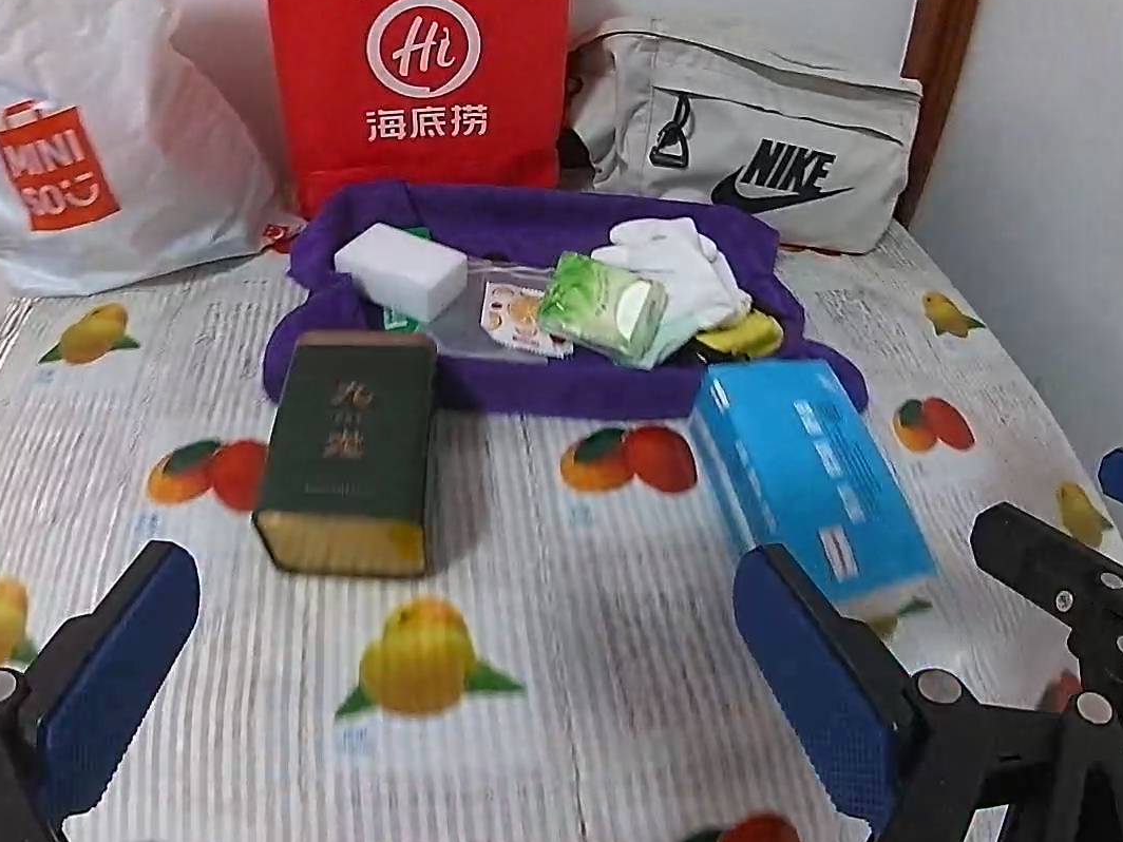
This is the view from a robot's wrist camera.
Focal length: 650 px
Input: At a 20 centimeters opening, is the dark green tin near <351, 455> too wide for the gripper fingers? (Y/N)
Output: N
Input: For the white sponge block near <399, 270> to end up at the white plastic bag near <77, 128>, does it shift right or left?
Output: left
Input: In the photo, is the dark green tin near <351, 455> right or left of the beige Nike bag near <753, 138>?
Output: left
Input: Which horizontal direction does the blue tissue box near <811, 476> take toward the purple towel near <563, 381> in this image, right or left?
Output: left
Input: Across the image, toward the blue tissue box near <811, 476>, which way does the green tissue pack need to go? Left or right?
Output: right
Input: Answer farther or closer: relative to the camera, which way must the dark green tin near <351, 455> move to reach the beige Nike bag near <753, 138>?
Output: farther
Input: The green tissue pack stays where it is. Does the red paper bag near <420, 54> need to be moved left or right to reach it?
Output: right
Input: I need the white plastic bag near <77, 128> at the white glove. Do I move it left or right in the picture?
Output: right
